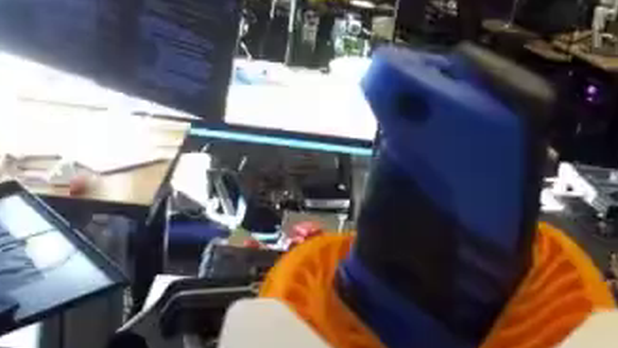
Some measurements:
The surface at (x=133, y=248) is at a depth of 171.7 centimeters.
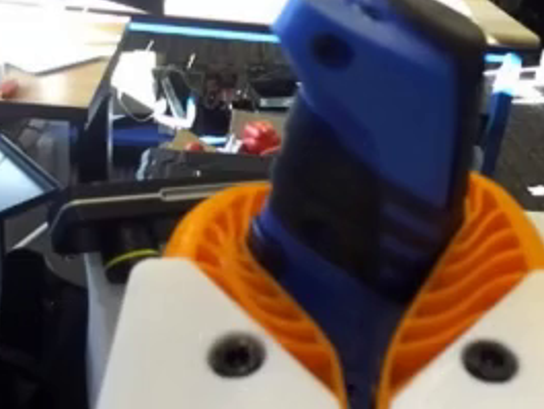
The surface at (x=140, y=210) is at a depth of 26.2 centimeters.
